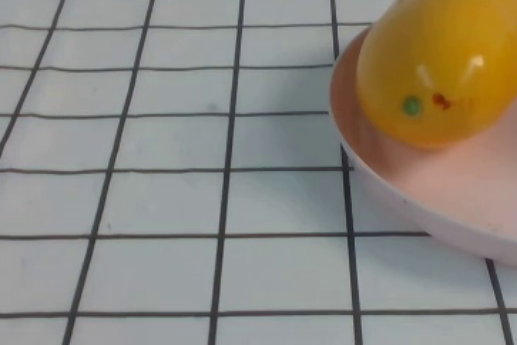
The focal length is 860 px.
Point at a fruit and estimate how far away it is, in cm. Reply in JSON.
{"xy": [445, 57], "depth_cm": 29.9}
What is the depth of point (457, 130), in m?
0.31
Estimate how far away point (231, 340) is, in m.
0.28
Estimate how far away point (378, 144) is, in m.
0.35
